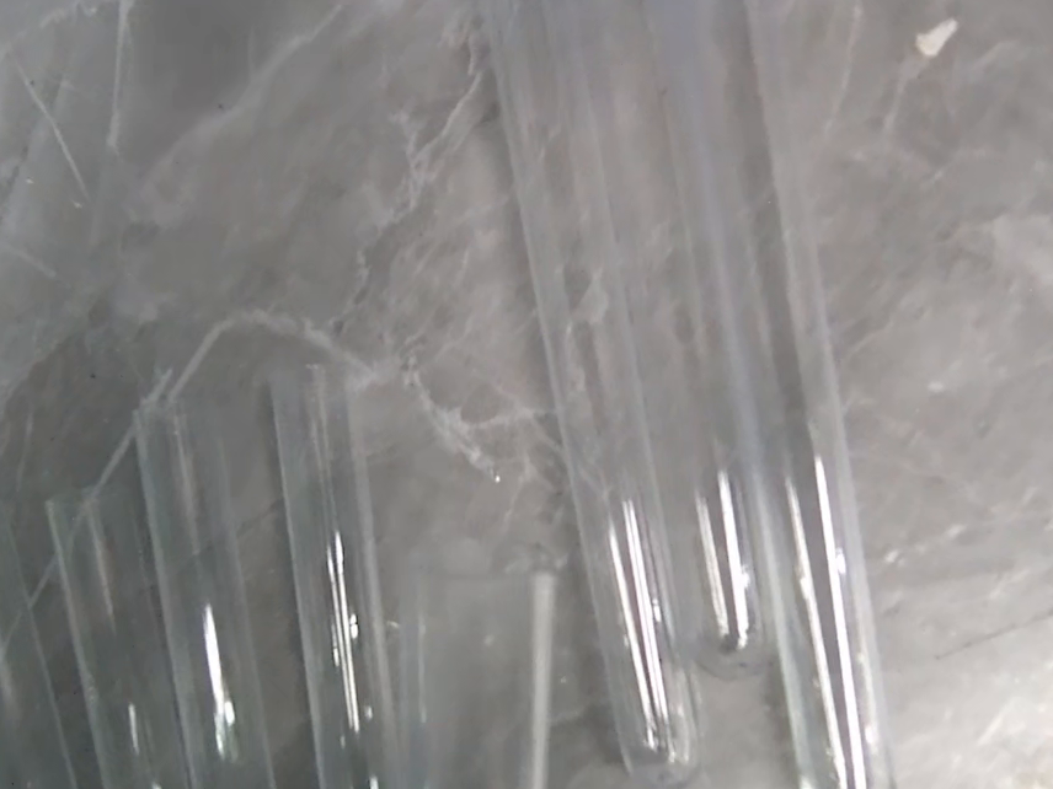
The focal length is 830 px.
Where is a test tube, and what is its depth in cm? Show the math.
Pixel: (768, 365)
Edge pixels: (716, 311), (823, 294)
Size in pixels = sqrt((823 - 716)^2 + (311 - 294)^2) = 108 px
Real size: about 1.7 cm
Depth = focal length * real size / size in pixels = 830 * 1.7 / 108 = 13.1 cm
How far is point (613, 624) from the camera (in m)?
0.142
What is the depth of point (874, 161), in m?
0.132
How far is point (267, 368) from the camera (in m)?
0.158
